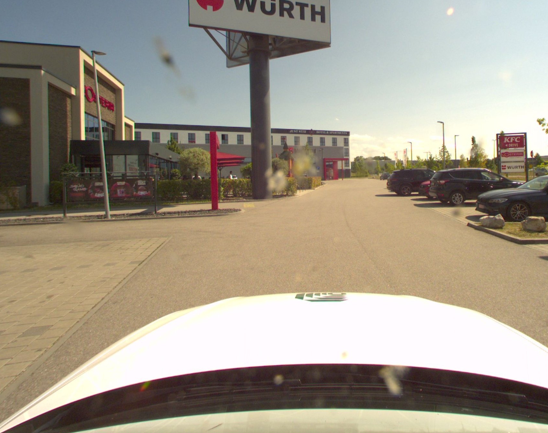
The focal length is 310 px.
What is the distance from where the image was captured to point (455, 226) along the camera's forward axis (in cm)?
834

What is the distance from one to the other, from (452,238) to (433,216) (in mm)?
3890

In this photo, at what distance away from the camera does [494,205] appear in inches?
353

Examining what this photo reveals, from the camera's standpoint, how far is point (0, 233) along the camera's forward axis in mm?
10033

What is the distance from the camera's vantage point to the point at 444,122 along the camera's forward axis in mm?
26489

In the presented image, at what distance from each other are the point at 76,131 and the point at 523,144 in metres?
33.5

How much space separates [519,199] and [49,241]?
12.9m

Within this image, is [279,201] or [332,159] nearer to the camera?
[279,201]

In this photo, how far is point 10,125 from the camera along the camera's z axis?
1719 centimetres

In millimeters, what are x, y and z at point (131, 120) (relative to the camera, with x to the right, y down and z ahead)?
(-13367, -9164, 31159)

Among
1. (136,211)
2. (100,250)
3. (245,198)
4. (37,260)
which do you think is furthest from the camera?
(245,198)

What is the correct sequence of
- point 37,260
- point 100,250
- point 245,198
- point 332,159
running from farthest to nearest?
point 332,159, point 245,198, point 100,250, point 37,260

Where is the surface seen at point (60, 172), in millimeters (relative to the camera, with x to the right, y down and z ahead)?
(-11409, -2529, 18658)

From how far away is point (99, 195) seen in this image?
43.4 ft

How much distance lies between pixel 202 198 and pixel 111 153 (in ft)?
22.8

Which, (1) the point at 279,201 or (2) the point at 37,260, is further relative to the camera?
(1) the point at 279,201

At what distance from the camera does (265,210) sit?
1363 cm

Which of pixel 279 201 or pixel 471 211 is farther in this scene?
pixel 279 201

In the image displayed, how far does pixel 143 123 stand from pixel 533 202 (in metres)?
82.2

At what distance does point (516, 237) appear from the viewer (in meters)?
6.35

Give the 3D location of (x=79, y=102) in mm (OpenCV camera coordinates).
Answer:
(-11937, -7093, 20600)

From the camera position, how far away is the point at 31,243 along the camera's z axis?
847 centimetres

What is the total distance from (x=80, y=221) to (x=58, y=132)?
35.2 feet
